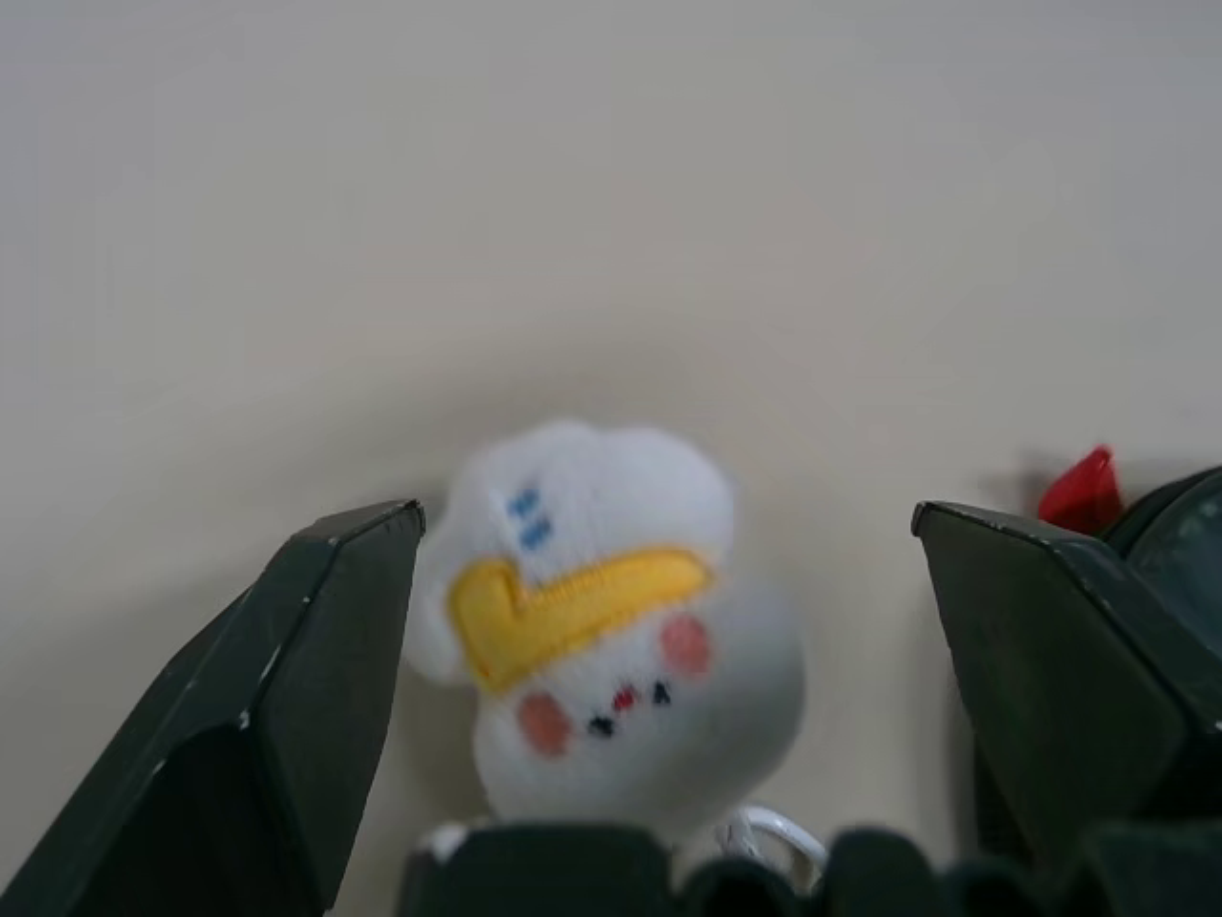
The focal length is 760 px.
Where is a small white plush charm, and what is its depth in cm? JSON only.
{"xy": [638, 677], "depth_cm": 10.4}
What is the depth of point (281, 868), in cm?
6.3
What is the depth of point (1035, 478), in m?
0.164
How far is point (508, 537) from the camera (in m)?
0.113
